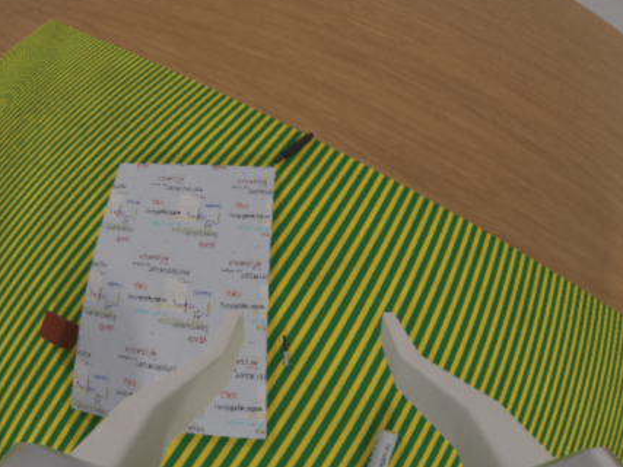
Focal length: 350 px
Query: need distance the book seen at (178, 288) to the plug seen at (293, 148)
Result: 16.8 centimetres
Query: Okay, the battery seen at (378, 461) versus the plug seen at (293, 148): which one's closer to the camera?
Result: The battery
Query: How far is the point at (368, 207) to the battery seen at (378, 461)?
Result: 21.6 centimetres
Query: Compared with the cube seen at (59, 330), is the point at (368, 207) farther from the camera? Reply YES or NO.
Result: YES
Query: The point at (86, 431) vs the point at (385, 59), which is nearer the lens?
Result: The point at (86, 431)
